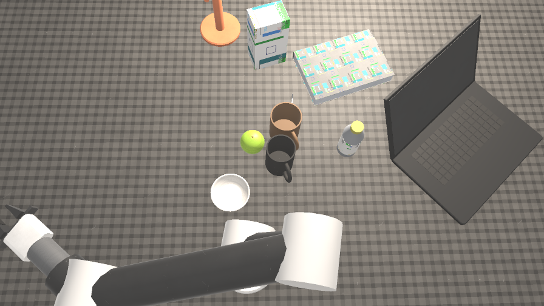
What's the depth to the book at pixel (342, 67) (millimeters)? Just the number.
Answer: 1205
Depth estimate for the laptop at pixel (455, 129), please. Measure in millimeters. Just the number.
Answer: 1170
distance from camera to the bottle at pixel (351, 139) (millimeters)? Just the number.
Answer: 1050
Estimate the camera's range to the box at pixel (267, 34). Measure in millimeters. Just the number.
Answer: 1094
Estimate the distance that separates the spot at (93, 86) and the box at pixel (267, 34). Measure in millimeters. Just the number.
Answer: 500
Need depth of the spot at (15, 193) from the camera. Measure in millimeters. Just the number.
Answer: 1078
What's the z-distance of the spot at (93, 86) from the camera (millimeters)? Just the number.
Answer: 1194
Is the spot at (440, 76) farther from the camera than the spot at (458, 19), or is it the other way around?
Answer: spot at (458, 19)
